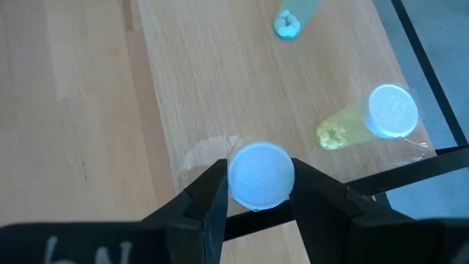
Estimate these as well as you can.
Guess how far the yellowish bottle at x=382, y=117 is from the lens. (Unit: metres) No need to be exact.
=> roughly 0.11 metres
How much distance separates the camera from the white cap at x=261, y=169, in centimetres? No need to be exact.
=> roughly 9 centimetres
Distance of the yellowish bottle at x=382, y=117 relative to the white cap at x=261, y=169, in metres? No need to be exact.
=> roughly 0.07 metres
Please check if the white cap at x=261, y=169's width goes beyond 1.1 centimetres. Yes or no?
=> yes
